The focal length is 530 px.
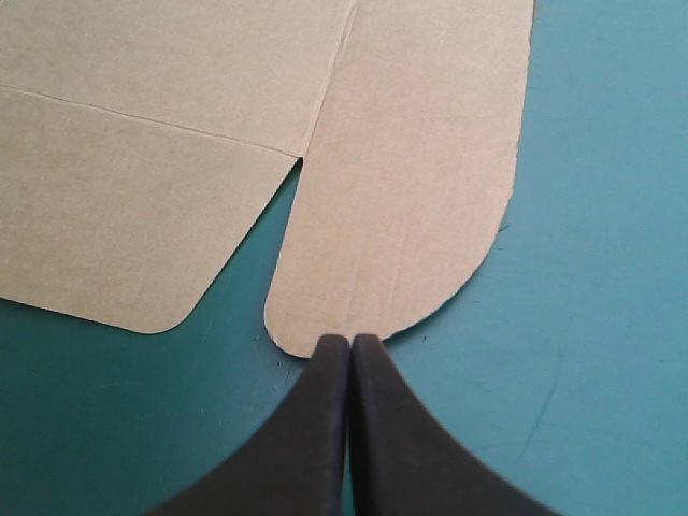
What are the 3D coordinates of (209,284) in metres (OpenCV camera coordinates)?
(-0.057, 0.022, 0.227)

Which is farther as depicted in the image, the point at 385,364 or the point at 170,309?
the point at 170,309

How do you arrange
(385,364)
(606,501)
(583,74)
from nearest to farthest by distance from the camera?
1. (385,364)
2. (606,501)
3. (583,74)

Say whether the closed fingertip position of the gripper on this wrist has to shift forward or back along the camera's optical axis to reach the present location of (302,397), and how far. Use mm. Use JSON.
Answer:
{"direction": "back", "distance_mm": 33}

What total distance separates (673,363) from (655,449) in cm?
3.6

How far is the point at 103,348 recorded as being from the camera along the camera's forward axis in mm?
218

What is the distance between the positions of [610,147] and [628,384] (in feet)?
0.360

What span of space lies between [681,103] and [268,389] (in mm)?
241

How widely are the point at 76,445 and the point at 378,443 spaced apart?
17.4 cm

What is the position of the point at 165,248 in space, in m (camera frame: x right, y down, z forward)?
(-0.078, 0.007, 0.234)

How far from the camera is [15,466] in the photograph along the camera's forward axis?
202mm

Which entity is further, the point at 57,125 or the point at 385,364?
the point at 57,125

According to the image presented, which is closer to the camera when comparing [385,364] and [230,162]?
[385,364]

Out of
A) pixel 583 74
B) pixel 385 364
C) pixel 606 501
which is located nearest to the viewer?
pixel 385 364

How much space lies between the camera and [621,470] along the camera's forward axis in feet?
0.656

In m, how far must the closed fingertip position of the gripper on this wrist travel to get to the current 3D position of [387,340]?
0.099

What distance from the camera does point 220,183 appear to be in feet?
0.806

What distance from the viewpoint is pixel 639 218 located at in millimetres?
240

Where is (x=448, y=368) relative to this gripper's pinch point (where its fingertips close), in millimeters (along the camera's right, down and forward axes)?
(41, 22, 93)

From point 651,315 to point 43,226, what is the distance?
0.264 metres

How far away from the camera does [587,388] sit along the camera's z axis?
0.211 metres

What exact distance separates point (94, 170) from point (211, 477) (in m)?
0.216

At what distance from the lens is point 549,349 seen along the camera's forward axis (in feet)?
0.712

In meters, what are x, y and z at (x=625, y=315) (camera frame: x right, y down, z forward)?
(0.117, 0.034, 0.222)

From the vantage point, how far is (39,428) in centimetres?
20.7

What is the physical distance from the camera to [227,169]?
9.78 inches

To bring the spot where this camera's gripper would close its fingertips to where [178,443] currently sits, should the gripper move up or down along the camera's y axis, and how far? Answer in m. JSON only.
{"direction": "down", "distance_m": 0.048}
